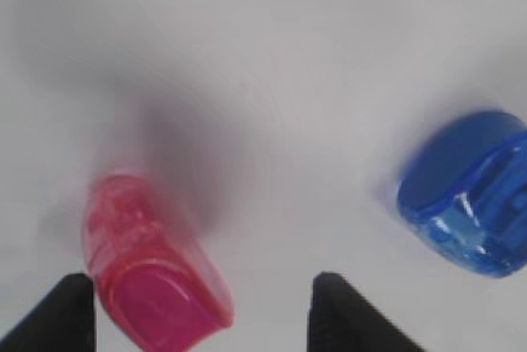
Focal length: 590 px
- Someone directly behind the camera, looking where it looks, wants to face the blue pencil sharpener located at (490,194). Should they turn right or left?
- right
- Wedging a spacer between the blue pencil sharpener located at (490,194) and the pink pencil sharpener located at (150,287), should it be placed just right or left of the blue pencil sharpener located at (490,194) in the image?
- left
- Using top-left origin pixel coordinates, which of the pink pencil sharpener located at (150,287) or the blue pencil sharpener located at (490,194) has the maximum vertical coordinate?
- the pink pencil sharpener
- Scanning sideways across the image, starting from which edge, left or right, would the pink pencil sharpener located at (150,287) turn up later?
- right
